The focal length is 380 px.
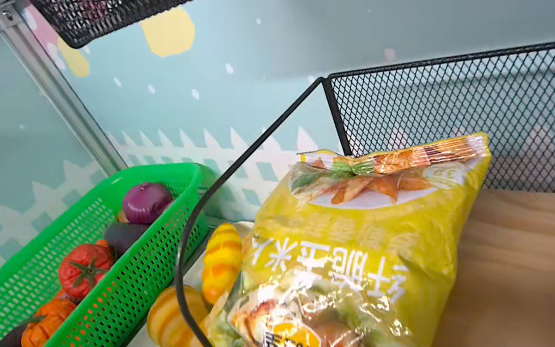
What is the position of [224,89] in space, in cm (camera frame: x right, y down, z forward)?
(-6.3, -9.9, 48.2)

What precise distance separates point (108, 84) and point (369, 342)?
62.1 centimetres

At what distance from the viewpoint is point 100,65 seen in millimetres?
626

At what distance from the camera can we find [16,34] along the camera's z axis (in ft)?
2.215

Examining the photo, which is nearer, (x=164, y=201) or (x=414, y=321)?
(x=414, y=321)

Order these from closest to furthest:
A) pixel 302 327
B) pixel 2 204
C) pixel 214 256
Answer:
pixel 302 327
pixel 214 256
pixel 2 204

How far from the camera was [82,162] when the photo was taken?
0.784m

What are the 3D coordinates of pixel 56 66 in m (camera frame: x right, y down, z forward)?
(-0.386, -0.179, 0.718)

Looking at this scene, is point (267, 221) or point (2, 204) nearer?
point (267, 221)

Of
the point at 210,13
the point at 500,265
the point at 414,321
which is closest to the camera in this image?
the point at 414,321

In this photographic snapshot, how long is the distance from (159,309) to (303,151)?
24.3cm

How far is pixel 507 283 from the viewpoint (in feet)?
0.585

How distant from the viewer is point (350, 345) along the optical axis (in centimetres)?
15.3

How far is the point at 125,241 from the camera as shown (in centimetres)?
59.8

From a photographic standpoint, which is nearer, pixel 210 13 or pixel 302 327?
pixel 302 327

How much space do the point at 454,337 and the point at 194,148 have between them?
0.500 meters

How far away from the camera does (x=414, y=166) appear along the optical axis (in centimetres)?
19.4

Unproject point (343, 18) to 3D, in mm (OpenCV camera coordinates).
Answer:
(58, -126, 322)

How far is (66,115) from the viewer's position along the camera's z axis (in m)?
0.744

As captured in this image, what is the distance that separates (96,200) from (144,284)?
25.8cm

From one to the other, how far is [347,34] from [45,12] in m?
0.219

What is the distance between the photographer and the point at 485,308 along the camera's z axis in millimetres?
174

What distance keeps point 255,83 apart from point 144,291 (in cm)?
29.6
